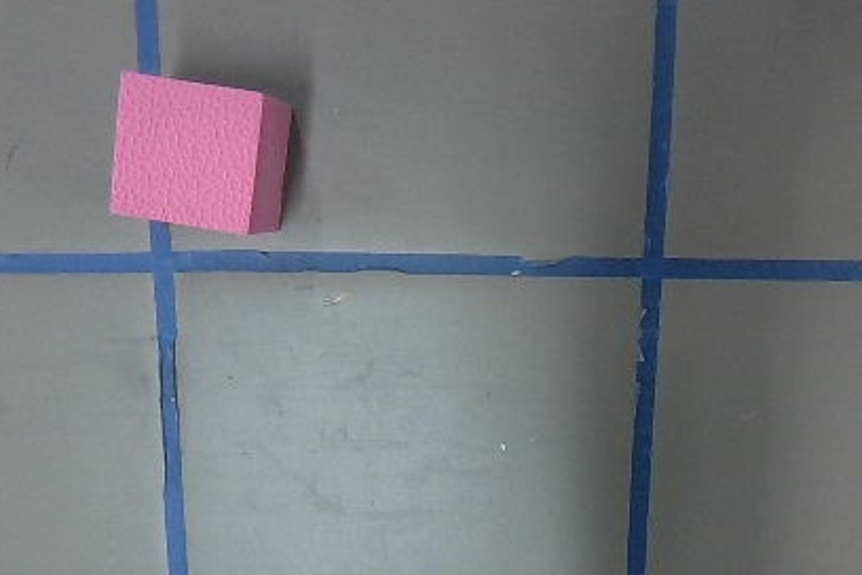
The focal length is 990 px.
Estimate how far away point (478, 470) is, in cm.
51.1
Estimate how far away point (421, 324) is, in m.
0.49
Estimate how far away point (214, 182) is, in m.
0.42
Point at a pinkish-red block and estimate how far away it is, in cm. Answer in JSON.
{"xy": [201, 149], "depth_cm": 41.6}
